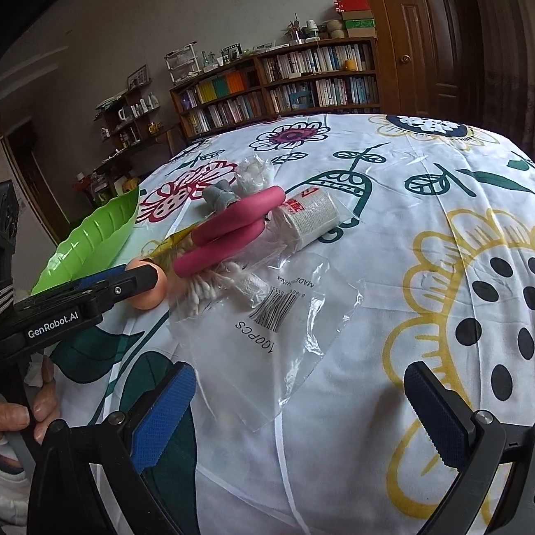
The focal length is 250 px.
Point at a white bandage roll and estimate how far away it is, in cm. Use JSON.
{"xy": [307, 214], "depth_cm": 17.1}
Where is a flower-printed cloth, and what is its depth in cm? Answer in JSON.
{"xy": [488, 283], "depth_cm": 13.9}
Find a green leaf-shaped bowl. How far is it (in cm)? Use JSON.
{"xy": [92, 253], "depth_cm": 19.4}
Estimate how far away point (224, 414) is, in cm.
12.2
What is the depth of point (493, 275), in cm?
14.1
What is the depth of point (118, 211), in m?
0.307
